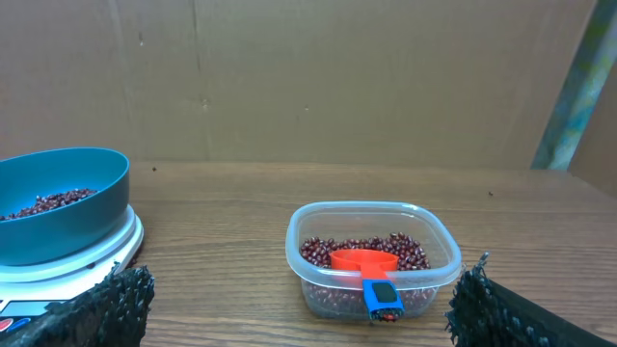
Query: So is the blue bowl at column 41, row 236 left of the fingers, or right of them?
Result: left
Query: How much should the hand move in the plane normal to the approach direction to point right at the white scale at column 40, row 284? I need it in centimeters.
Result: left by 25.4 cm, down by 14.9 cm
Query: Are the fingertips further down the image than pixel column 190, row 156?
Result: yes
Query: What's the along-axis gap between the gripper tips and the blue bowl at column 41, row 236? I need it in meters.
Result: around 0.154 m
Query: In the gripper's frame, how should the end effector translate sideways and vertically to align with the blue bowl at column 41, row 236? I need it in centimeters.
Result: left by 23.7 cm, down by 9.6 cm
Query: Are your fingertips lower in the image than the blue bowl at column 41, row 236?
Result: yes
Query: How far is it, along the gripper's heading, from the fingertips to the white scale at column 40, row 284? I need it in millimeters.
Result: around 150 mm
